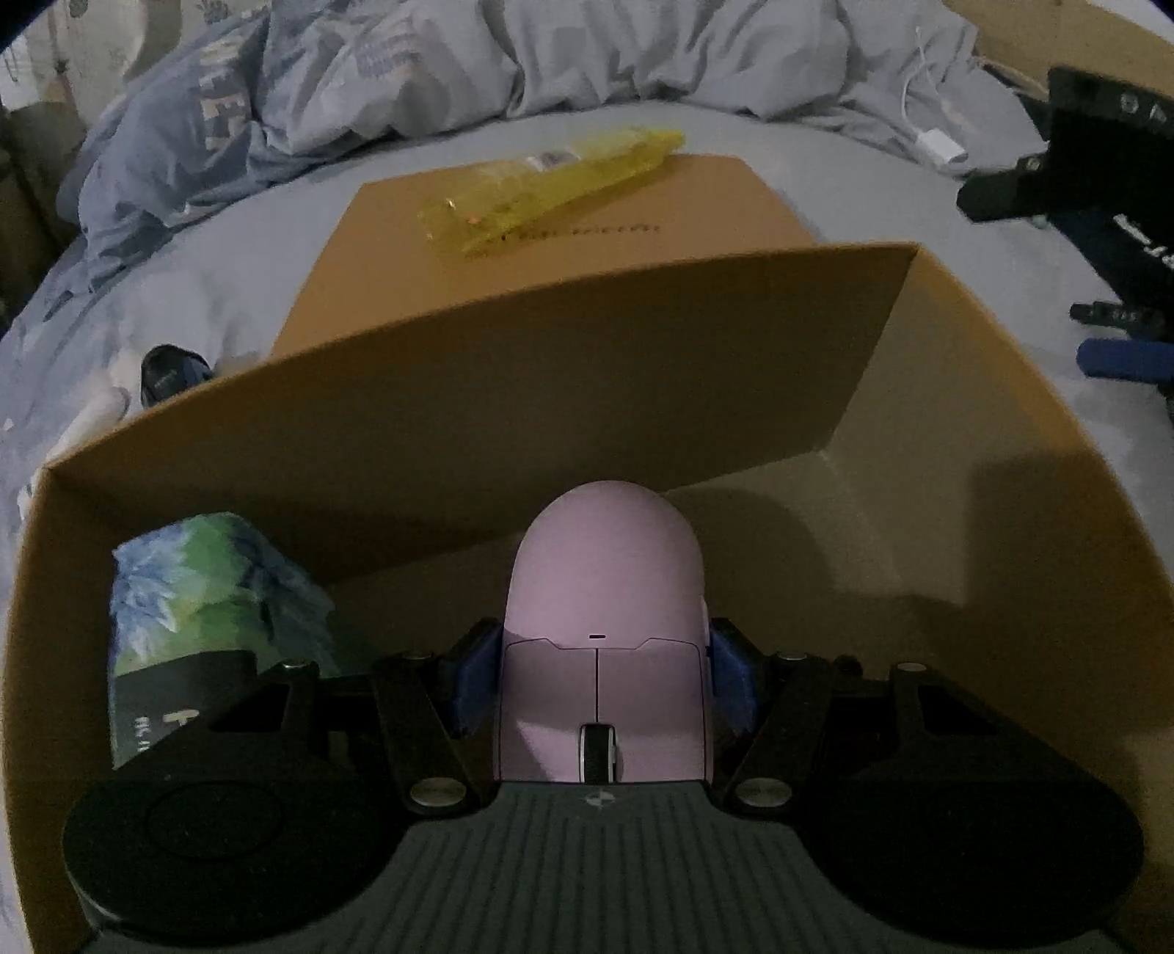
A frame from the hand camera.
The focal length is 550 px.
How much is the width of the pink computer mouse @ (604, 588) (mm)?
That'd be about 49 mm.
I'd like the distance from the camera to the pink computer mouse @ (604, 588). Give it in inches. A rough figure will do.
Close to 5 in.
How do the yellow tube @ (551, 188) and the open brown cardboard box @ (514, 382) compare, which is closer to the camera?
Pretty sure it's the open brown cardboard box.
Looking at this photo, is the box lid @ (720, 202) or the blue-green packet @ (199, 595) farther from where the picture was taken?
Farther: the box lid
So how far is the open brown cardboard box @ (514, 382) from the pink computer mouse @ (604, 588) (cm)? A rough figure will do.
Around 6 cm, point to point.
